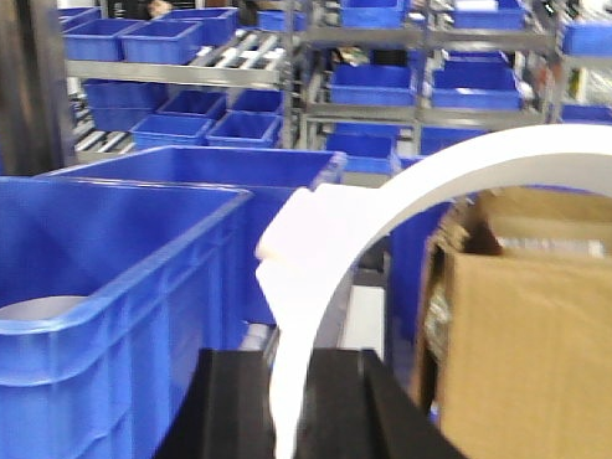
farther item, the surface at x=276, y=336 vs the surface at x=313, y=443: The surface at x=276, y=336
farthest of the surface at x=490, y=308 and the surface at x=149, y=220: The surface at x=149, y=220
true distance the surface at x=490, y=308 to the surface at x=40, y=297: 21.2 inches
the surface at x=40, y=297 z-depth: 28.1 inches
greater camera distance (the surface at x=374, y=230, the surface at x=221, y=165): The surface at x=221, y=165
